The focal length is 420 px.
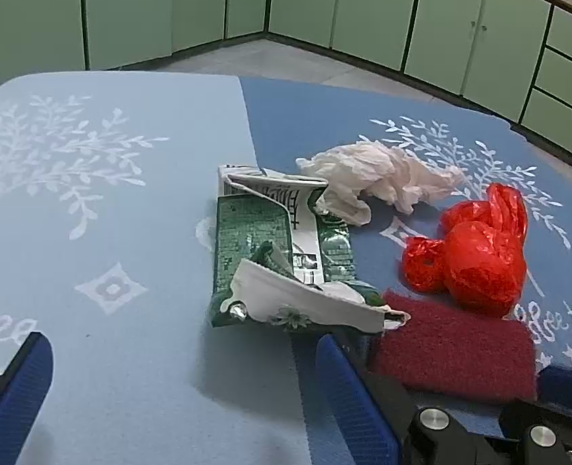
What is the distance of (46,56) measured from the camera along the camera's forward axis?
4.265 feet

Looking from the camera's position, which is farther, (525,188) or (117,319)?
(525,188)

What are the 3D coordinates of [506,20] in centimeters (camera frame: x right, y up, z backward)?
(117.8, 101.4, -168.8)

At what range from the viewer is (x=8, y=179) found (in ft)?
0.713

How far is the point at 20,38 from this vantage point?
3.811 feet

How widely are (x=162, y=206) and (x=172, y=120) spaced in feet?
0.361

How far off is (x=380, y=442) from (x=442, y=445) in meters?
0.013

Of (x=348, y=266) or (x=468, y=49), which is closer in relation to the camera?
(x=348, y=266)

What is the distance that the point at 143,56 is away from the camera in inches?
67.74

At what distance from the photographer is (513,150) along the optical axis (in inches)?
15.39

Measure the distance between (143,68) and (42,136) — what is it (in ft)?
5.665

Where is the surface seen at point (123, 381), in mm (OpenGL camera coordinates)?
(-59, -57, -142)

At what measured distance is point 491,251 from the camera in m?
0.184

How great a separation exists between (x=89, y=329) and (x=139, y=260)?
0.151ft

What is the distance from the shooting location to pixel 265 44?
237.0 centimetres

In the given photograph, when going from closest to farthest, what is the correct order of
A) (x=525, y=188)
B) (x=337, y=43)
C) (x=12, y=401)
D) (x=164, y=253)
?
(x=12, y=401) < (x=164, y=253) < (x=525, y=188) < (x=337, y=43)

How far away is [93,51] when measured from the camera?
1475 mm

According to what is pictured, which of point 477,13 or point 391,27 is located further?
point 391,27

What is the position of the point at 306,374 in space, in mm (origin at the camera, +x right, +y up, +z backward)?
(10, -56, -161)

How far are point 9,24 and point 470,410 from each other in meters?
1.608

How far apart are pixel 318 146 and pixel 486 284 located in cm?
17.0

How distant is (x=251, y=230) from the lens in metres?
0.204

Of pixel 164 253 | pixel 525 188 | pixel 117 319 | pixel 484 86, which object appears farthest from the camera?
pixel 484 86
